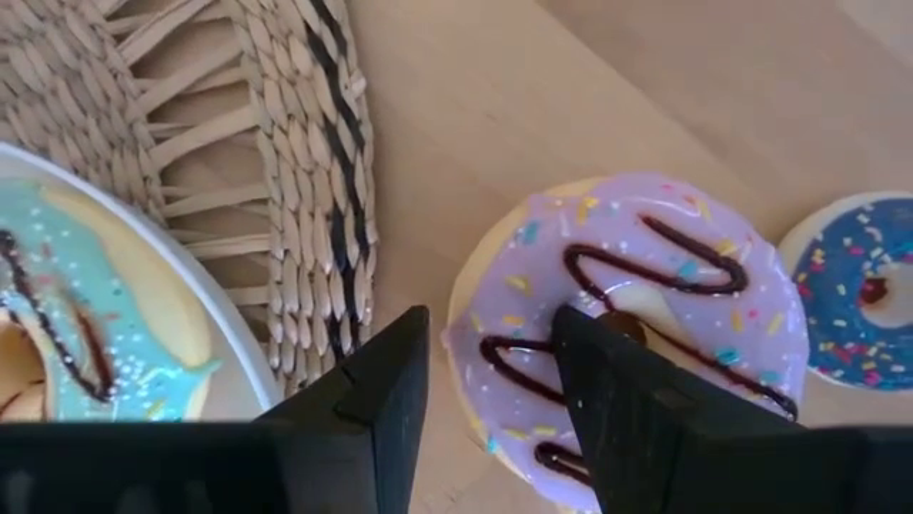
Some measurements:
If the robot finishes with the pink-iced donut @ column 619, row 244 and moves on to the blue-iced donut @ column 850, row 243, is its sideways motion in the image to the left or right? -> right
If the pink-iced donut @ column 619, row 244 were pulled directly toward the blue-iced donut @ column 850, row 243, would it move to the left or right in the image? -> right
In a vertically flipped version of this photo, is the white plate @ column 246, row 394 on the left or right? -> left
